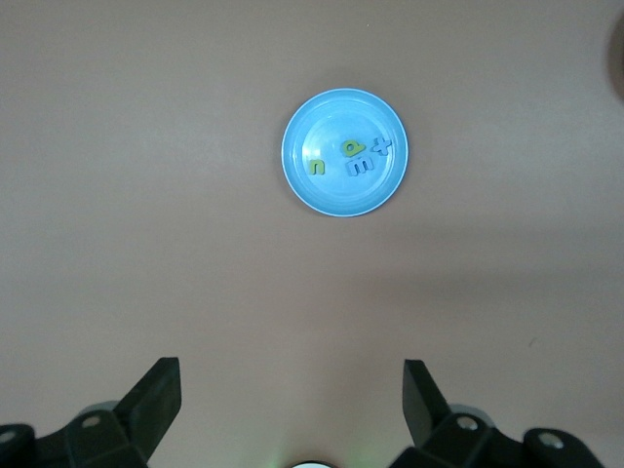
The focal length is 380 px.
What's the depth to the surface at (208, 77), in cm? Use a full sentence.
The surface at (208, 77) lies at roughly 60.4 cm from the camera.
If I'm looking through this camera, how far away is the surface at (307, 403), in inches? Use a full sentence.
The surface at (307, 403) lies at roughly 27.0 in from the camera.
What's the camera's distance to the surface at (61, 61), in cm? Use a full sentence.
Seen from the camera, the surface at (61, 61) lies at a depth of 60.6 cm.
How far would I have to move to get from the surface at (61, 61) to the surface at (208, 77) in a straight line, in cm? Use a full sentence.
The direct distance between the surface at (61, 61) and the surface at (208, 77) works out to 24.0 cm.
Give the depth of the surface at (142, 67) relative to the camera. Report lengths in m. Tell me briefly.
The surface at (142, 67) is at a depth of 0.604 m.
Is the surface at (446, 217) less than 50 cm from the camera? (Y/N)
N.
